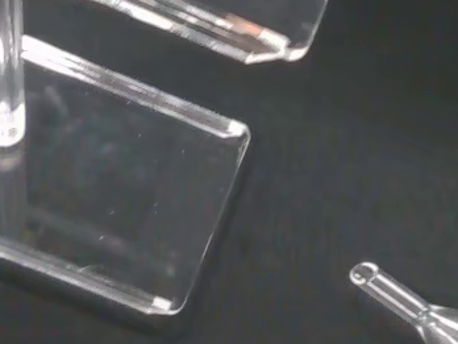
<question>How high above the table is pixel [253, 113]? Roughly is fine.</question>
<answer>Pixel [253, 113] is 0 centimeters above the table.</answer>
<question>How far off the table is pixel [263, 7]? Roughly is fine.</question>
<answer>Measured up from the table, pixel [263, 7] is at 19 centimeters.</answer>
